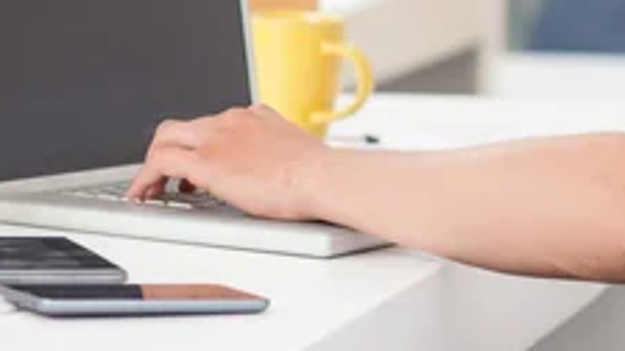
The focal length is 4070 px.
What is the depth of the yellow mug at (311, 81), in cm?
273.8
